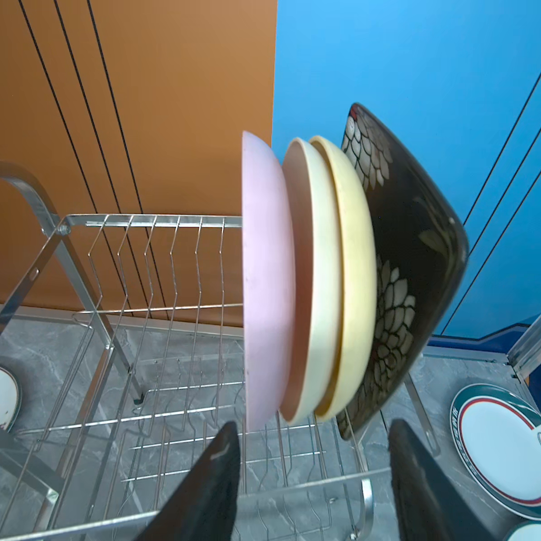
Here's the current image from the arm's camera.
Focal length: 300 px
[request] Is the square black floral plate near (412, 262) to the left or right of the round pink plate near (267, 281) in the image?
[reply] right
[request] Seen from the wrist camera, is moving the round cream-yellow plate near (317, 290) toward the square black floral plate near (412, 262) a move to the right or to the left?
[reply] right
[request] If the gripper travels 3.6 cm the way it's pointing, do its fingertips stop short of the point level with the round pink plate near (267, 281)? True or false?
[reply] true
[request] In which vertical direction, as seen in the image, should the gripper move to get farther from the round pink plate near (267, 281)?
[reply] down
